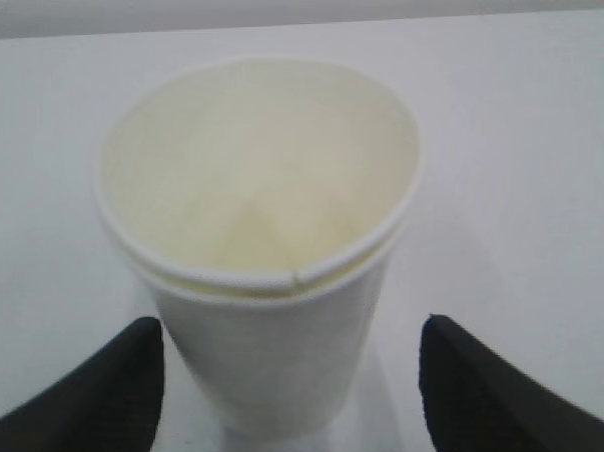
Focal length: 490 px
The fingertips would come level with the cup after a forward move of 4.3 cm.
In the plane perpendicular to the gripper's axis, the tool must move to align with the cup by 1.0 cm left and 3.2 cm up.
